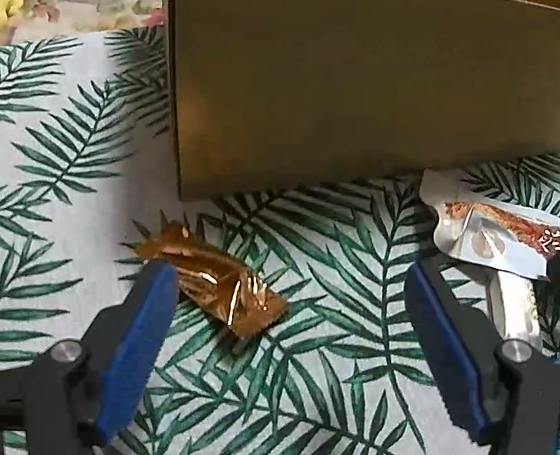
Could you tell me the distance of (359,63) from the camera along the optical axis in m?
0.166

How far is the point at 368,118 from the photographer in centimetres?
19.8

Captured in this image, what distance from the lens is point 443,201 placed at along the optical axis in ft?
0.775

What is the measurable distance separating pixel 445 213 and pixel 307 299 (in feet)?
0.292

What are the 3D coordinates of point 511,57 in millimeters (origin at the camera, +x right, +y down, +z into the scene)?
(122, -85, 183)

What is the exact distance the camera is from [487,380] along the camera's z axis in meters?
0.074

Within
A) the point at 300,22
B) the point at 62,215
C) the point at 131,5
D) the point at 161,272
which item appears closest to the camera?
the point at 161,272

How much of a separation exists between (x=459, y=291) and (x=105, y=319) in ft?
0.575

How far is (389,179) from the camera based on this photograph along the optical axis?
0.809 feet

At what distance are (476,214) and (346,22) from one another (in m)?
0.130

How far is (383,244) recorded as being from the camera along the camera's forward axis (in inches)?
8.60

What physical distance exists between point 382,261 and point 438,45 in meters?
0.110

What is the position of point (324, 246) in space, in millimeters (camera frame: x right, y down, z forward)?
(22, 10, 213)

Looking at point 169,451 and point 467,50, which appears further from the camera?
point 467,50

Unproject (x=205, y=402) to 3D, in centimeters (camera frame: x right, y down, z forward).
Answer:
(-3.0, 7.2, 16.0)

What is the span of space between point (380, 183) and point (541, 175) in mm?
138

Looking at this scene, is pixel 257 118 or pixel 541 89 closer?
pixel 257 118

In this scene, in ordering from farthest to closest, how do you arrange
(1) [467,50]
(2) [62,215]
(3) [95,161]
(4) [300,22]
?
(3) [95,161] → (2) [62,215] → (1) [467,50] → (4) [300,22]

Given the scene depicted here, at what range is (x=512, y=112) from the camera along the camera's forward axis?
22.6cm

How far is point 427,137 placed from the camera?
8.81 inches

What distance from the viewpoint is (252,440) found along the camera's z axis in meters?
0.153

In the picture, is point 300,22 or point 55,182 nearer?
point 300,22

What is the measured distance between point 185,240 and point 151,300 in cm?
8.6
